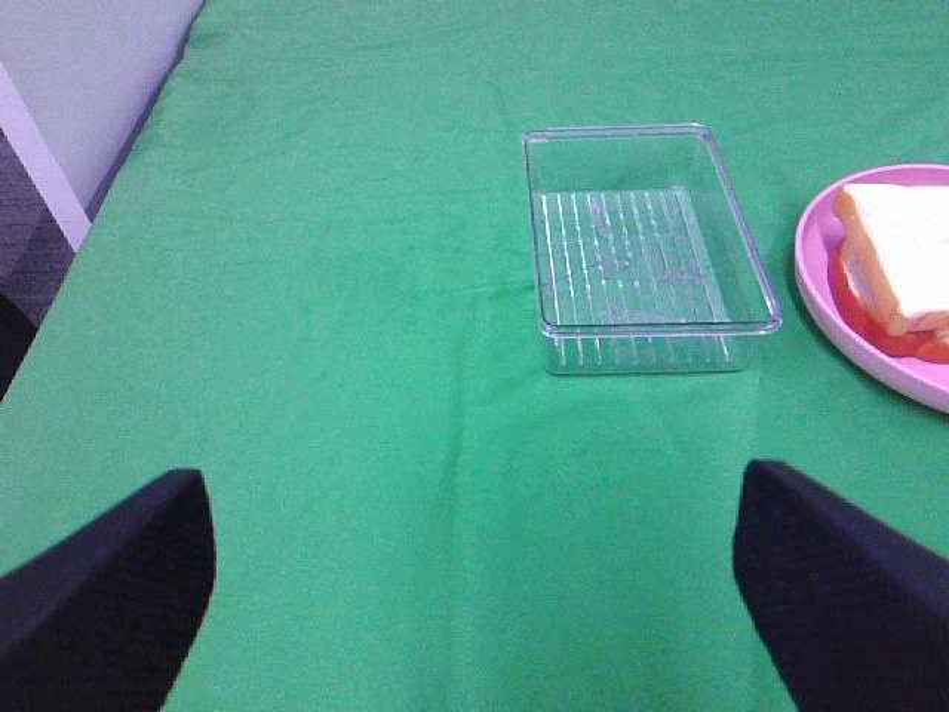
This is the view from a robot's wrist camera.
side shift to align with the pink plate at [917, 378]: right: 24.6 centimetres
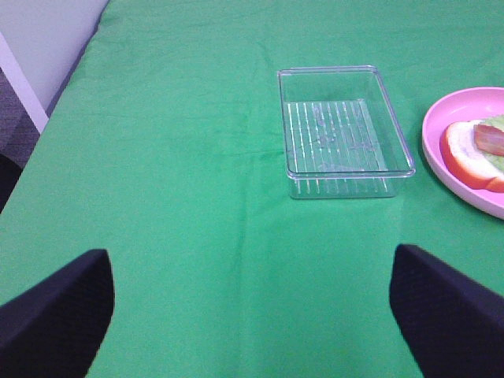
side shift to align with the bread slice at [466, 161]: right: 24.9 centimetres
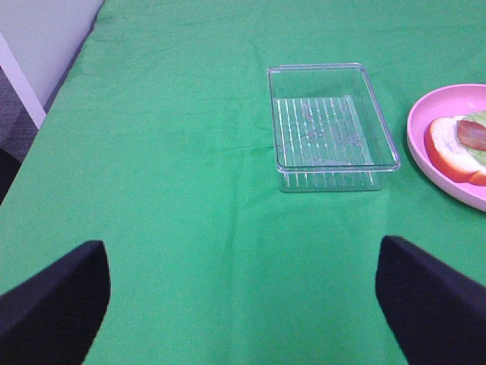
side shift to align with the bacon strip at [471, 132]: right: 28.2 centimetres
